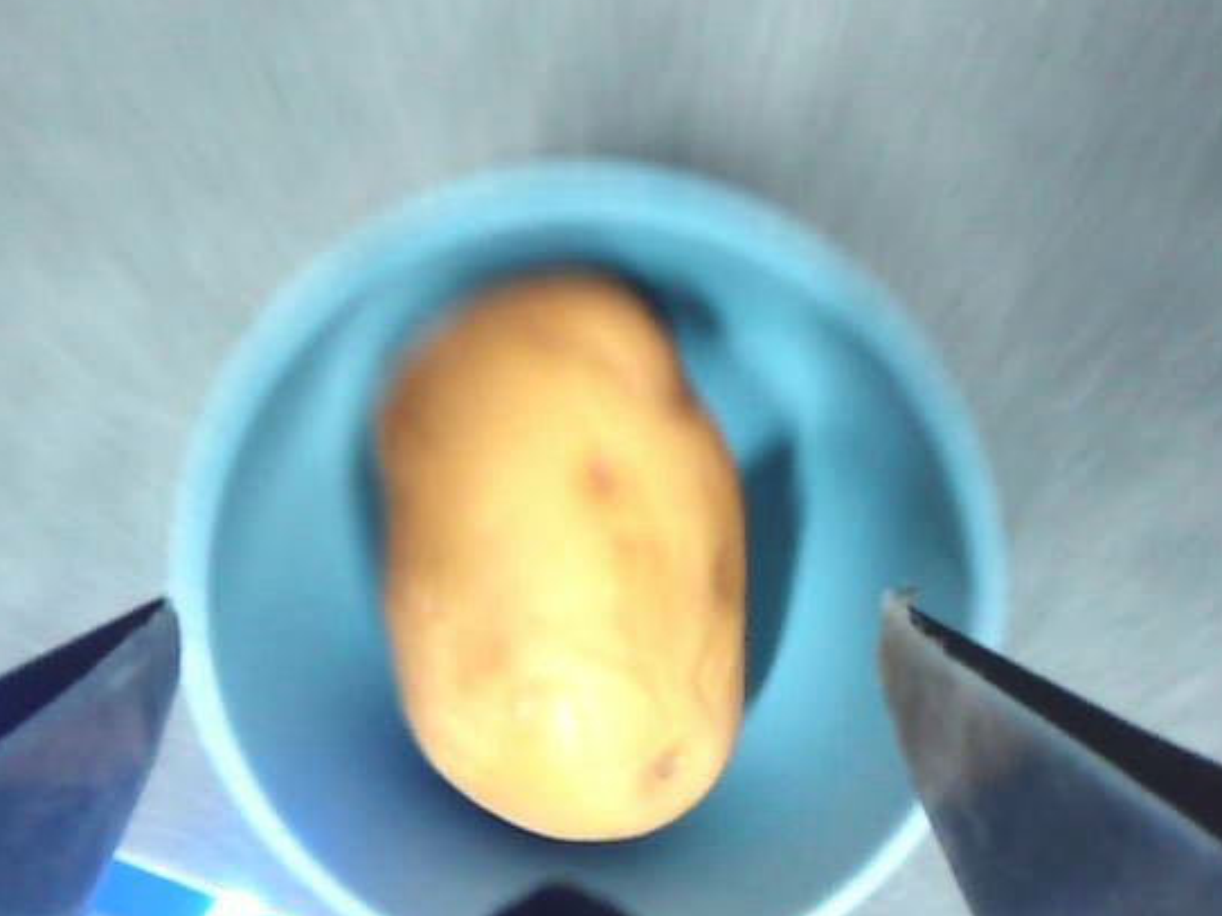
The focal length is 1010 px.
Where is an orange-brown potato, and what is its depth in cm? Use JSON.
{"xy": [565, 548], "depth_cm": 14.5}
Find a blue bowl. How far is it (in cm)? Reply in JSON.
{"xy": [271, 478], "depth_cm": 17.2}
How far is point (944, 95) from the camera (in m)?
0.196
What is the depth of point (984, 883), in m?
0.080
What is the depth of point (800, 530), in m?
0.194
